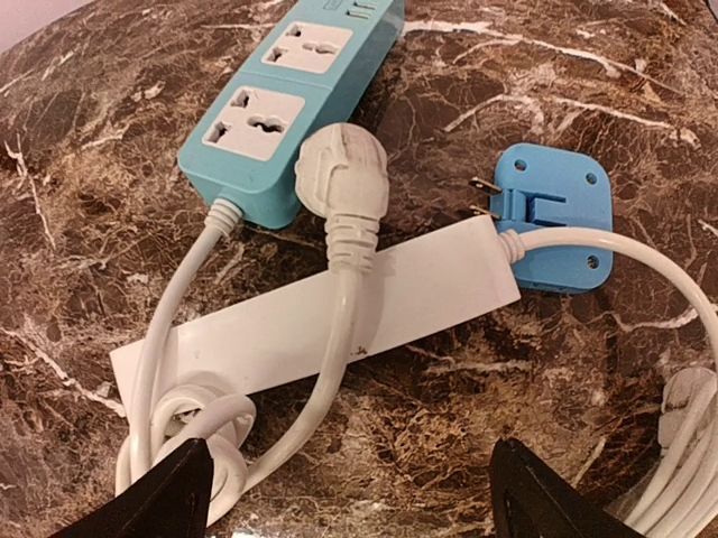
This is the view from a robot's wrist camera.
Q: how far are the fingertips from the white plug at 342,181, in centimetres? Leave out the unit.
8
Teleop check — nudging the hand 7 centimetres forward, would it still be short of the teal power strip at 297,79? Write 1 for yes and 0 for no.
1
The teal power strip at 297,79, relative to the gripper: left side or right side?
left
To aim at the teal power strip at 297,79, must I shift up or down in what my camera sees?
up
